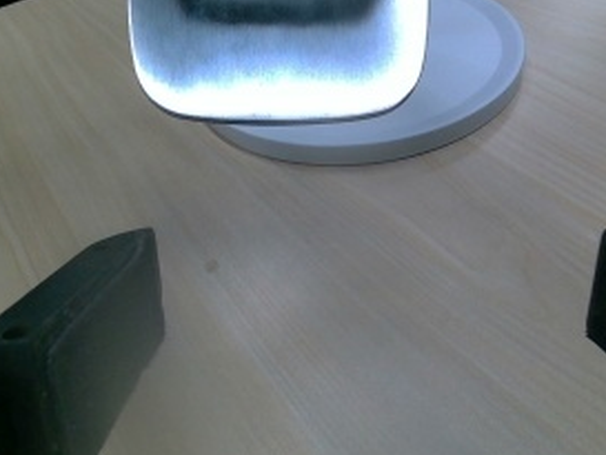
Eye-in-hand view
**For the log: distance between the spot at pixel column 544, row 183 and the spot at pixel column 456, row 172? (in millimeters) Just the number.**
41

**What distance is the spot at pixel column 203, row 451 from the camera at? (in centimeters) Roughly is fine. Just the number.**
16

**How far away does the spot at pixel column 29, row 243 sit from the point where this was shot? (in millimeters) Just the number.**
242

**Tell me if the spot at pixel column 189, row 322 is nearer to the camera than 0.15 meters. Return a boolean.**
False

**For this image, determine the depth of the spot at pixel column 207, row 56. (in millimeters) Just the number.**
175

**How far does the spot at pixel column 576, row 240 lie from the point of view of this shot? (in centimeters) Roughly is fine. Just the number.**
19

